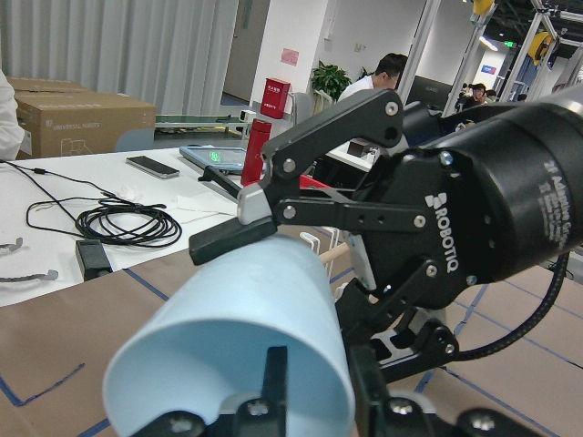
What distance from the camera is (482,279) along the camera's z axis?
0.204 metres

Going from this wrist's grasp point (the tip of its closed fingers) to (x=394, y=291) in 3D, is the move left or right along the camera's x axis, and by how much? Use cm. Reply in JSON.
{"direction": "right", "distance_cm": 3.4}

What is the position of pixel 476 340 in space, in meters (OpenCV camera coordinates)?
(0.339, 0.222, 0.782)

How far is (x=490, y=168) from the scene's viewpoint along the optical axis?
0.176 m

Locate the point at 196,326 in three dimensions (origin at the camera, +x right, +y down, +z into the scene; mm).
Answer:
(-42, 46, 183)

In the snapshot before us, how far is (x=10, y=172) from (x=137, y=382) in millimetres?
1163

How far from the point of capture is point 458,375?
0.677 meters

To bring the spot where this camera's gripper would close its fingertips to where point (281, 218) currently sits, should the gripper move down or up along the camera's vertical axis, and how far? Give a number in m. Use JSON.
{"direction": "up", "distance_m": 0.058}

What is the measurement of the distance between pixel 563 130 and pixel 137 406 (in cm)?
20.7

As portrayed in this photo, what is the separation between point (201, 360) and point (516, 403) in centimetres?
64.0

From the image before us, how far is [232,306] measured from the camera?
13.7cm

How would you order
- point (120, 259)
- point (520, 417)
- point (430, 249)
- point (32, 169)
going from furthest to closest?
point (32, 169) > point (120, 259) > point (520, 417) > point (430, 249)

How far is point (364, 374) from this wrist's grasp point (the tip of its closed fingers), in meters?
0.026

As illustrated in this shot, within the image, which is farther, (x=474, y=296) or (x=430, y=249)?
(x=474, y=296)

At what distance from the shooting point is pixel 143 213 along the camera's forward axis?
1058 mm

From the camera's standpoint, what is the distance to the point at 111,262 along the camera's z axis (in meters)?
0.845

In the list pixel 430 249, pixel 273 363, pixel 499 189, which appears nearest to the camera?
pixel 273 363

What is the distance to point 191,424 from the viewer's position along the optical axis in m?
0.105

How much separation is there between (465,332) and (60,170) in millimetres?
1101

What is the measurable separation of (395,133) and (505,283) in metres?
1.002

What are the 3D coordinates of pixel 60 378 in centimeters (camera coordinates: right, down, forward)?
(-27.0, 18.3, 48.8)

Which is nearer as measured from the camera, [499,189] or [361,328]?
[499,189]

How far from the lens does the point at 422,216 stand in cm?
18.8

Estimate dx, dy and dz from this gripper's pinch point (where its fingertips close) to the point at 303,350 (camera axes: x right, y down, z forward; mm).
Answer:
(-8, -4, 15)

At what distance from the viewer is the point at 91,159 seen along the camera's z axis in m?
1.296

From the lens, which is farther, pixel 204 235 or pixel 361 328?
pixel 361 328

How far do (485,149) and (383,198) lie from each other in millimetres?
48
